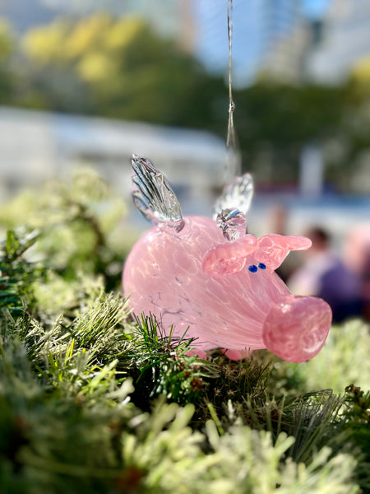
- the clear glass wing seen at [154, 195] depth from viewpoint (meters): 0.262
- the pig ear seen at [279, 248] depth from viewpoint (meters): 0.257
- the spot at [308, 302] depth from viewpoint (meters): 0.234
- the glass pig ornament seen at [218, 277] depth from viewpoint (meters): 0.248
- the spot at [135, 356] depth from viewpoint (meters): 0.235
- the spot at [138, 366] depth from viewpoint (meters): 0.236
